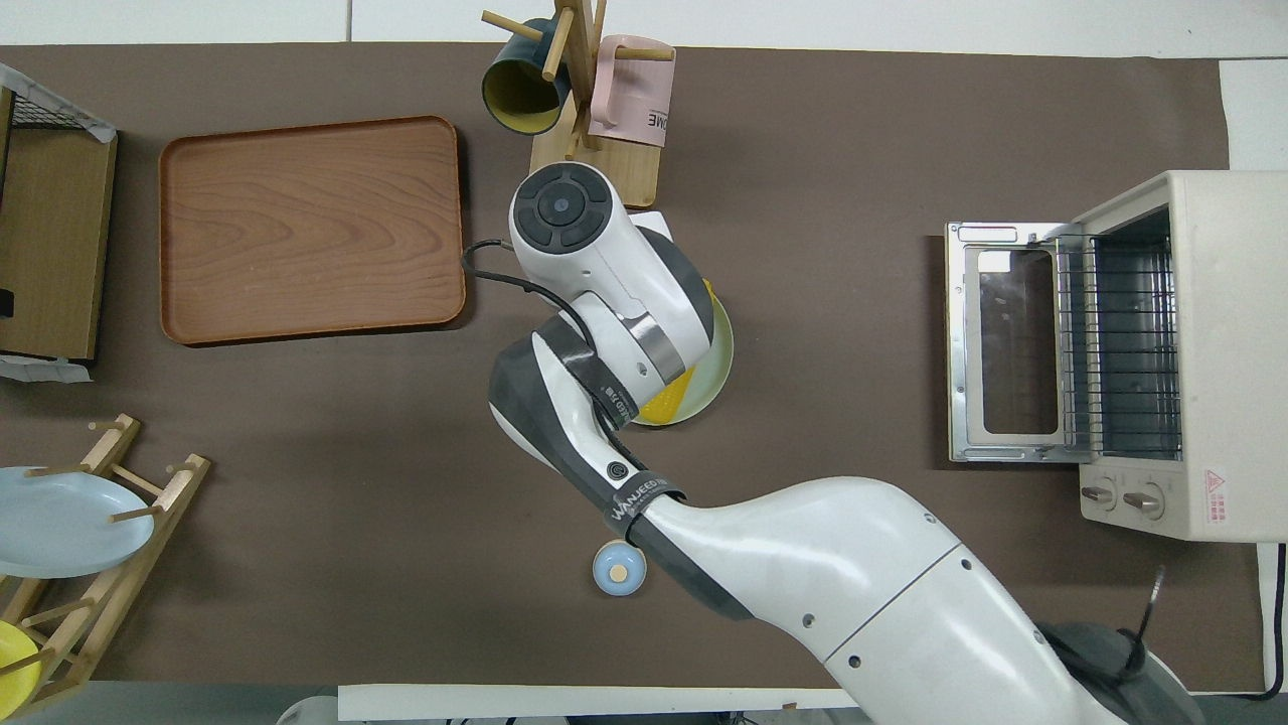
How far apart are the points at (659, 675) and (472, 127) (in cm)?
71.5
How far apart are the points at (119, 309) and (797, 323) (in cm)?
83.9
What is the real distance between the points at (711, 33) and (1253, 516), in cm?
78.2
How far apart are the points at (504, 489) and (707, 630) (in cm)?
29.7
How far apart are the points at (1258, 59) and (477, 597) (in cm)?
119.7
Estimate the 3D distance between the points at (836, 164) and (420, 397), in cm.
59.9
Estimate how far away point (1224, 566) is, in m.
0.84
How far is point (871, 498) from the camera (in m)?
0.41
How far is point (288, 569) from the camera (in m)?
0.82
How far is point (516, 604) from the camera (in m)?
0.82
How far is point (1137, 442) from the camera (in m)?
0.82
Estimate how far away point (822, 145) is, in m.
0.88
